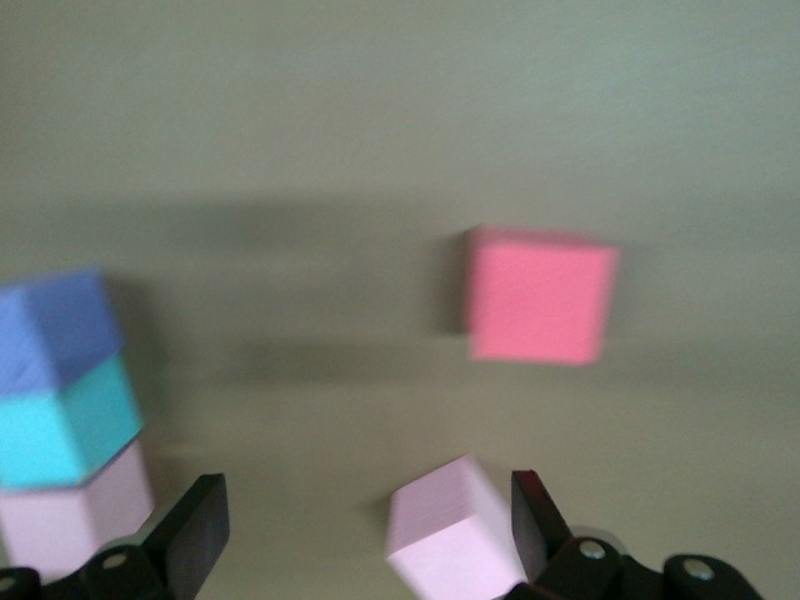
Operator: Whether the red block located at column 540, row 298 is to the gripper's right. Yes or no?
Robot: yes
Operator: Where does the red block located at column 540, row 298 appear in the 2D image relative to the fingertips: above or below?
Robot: above
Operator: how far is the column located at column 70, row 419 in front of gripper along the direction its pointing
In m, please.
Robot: ~0.121 m
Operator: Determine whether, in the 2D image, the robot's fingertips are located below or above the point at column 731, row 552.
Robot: above
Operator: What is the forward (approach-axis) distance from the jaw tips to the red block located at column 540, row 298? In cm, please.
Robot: ~7.7 cm
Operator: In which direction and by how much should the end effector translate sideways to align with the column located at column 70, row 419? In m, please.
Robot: 0.186 m left
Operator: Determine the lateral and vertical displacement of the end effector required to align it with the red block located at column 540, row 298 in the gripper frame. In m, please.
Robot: 0.078 m right; 0.053 m up
